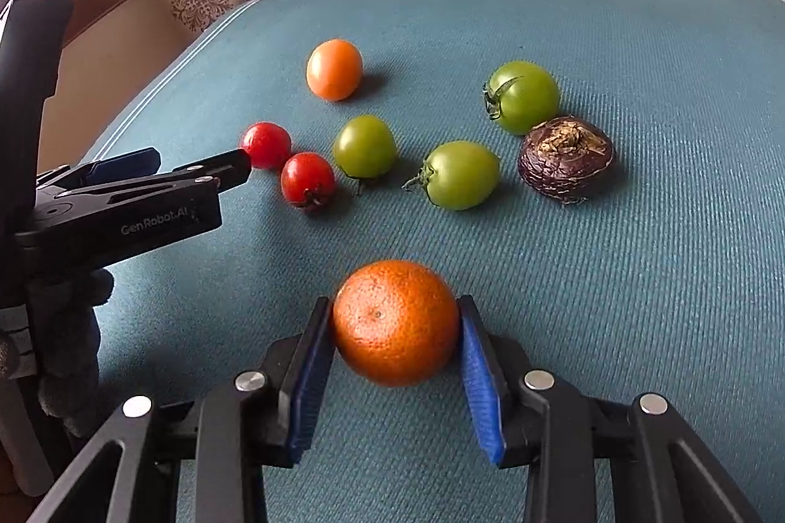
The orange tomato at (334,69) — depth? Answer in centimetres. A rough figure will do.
Roughly 22 cm
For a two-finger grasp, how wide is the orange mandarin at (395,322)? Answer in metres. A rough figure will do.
Roughly 0.04 m
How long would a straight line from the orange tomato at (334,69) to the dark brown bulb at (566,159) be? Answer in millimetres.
Roughly 149 mm
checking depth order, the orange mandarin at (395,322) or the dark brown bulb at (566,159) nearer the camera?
The orange mandarin
